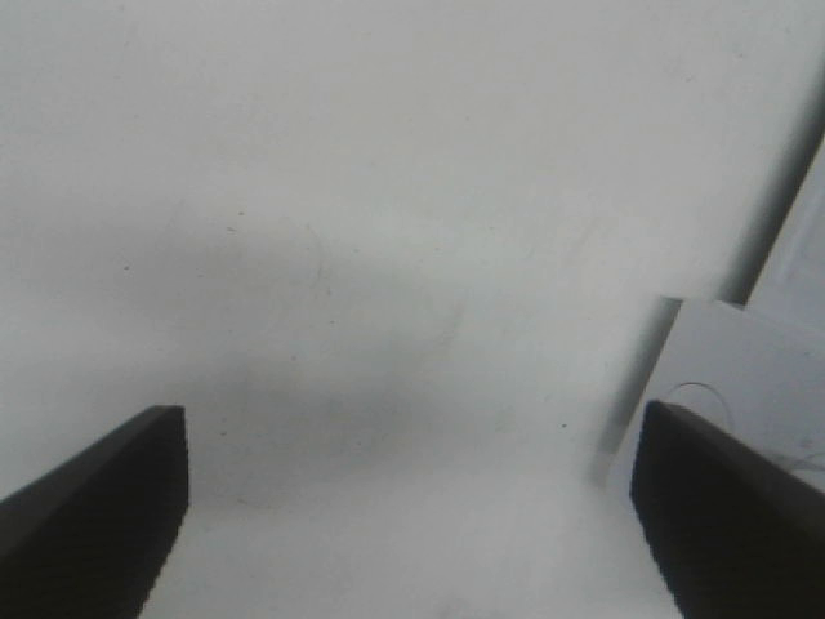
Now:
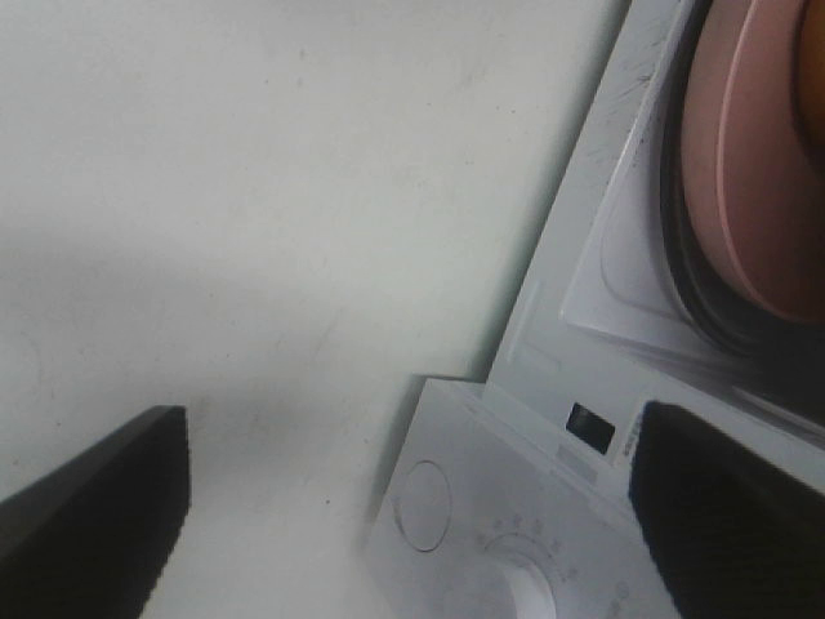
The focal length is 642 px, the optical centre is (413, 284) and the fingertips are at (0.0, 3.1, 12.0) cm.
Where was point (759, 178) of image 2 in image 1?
out of view
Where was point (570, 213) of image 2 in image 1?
out of view
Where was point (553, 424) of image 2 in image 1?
out of view
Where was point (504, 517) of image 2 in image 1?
[815, 436]
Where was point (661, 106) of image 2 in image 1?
out of view
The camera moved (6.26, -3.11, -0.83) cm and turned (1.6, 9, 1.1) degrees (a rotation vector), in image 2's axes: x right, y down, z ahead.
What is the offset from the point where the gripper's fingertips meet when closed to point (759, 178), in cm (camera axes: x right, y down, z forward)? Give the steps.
Match in image 1: out of view, so can't triangulate
Estimated depth ≈ 30.2 cm
Right of the camera ≈ 16.1 cm
Down from the camera ≈ -4.9 cm
From the fingertips = (right, down, depth) - fingertips = (16.1, -4.9, 30.2) - (0.0, 3.1, 12.0) = (16.1, -8.0, 18.2) cm
Between the fingers? no
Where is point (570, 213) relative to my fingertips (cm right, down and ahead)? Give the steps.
Match in image 1: out of view, so can't triangulate
Estimated depth ≈ 28.1 cm
Right of the camera = (x - centre x) × depth / focal length = (570 - 413) × 28.1 / 642 = 6.9 cm
Down from the camera = (y - centre y) × depth / focal length = (213 - 284) × 28.1 / 642 = -3.1 cm
From the fingertips = (right, down, depth) - fingertips = (6.9, -3.1, 28.1) - (0.0, 3.1, 12.0) = (6.9, -6.2, 16.1) cm
Between the fingers? no
